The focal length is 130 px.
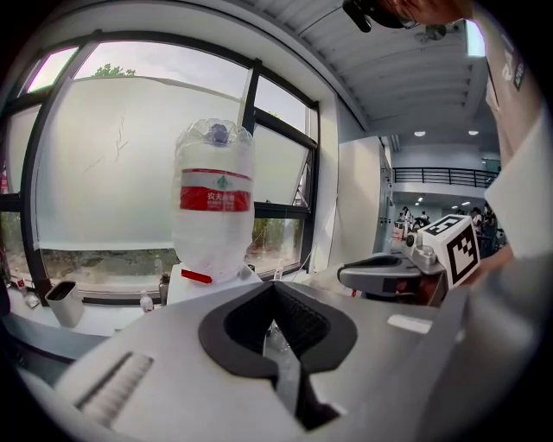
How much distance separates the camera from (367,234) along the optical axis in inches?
40.22

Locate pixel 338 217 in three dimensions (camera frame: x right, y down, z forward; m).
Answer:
(0.650, -0.024, 1.264)

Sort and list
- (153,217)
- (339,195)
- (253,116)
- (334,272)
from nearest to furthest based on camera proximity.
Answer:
(334,272) < (153,217) < (253,116) < (339,195)

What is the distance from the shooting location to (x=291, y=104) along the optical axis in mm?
1280

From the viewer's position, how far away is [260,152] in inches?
43.02

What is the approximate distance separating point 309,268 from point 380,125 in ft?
9.224

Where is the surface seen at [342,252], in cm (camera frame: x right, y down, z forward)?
(67.9, 33.5, 120.5)

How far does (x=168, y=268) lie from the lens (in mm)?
783

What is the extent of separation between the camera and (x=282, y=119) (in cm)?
121.3

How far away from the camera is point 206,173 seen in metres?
0.276

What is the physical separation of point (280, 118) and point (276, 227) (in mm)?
1195

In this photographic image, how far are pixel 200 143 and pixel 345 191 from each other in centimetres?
129.3

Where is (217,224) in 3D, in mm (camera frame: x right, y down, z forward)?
(-143, 14, 307)

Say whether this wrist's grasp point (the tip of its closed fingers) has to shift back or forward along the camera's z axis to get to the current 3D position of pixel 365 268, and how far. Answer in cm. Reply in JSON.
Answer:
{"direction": "forward", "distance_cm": 3.3}

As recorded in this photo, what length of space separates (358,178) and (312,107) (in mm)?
1240

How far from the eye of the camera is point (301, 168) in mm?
1502

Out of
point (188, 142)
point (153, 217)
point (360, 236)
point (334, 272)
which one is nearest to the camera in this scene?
point (334, 272)

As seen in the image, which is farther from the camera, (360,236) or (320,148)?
(320,148)

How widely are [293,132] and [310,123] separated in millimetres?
536

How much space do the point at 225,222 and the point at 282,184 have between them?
44.66 inches

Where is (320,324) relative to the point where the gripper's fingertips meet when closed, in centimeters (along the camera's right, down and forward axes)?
(1.4, -0.1, -5.7)

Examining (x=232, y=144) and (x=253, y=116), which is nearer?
(x=232, y=144)

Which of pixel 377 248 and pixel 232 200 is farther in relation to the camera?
pixel 377 248

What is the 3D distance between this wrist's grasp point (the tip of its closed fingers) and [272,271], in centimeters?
127.7

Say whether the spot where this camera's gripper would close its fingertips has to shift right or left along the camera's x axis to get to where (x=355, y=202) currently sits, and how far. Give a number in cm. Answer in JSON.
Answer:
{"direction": "right", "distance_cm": 75.6}

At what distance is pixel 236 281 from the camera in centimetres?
38.7

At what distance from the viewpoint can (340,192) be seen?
1242mm
